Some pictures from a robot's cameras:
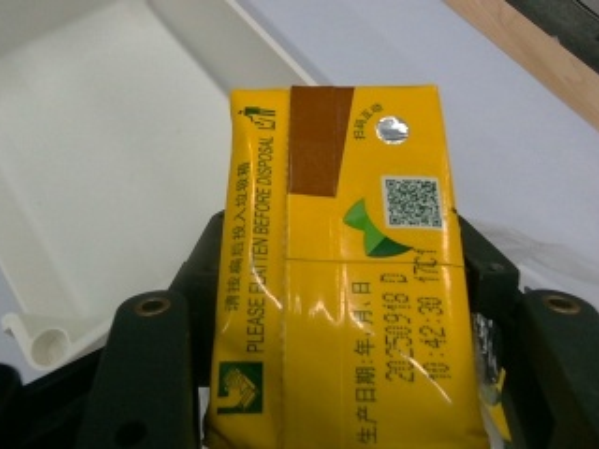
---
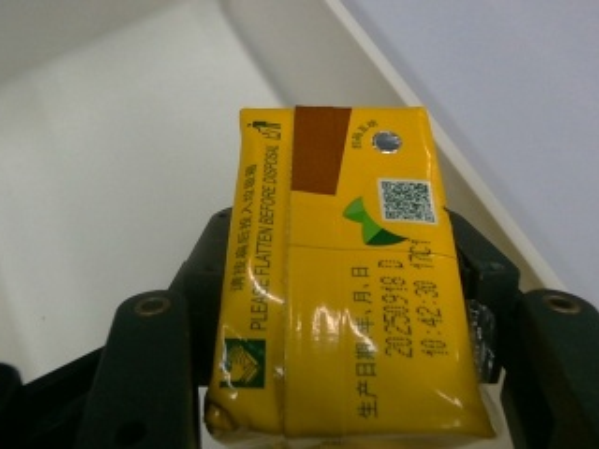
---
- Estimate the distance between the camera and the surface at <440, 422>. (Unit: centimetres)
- 6.3cm.
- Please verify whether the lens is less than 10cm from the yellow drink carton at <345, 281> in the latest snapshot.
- Yes.
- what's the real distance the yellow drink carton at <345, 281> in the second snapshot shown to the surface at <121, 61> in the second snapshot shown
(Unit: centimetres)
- 23.0cm.
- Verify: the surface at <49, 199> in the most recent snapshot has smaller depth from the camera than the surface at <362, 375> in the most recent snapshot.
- No.
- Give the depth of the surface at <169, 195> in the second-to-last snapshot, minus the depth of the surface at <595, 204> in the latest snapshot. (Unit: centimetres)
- 9.4cm.
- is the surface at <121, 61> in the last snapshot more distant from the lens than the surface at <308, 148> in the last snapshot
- Yes.
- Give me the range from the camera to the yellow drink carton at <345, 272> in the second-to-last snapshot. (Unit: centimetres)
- 7.5cm.
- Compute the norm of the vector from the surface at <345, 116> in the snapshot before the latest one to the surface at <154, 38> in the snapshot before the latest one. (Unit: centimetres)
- 31.9cm.
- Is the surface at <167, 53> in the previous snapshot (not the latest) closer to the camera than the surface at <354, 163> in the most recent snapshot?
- No.
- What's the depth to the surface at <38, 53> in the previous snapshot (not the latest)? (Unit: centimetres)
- 34.2cm.
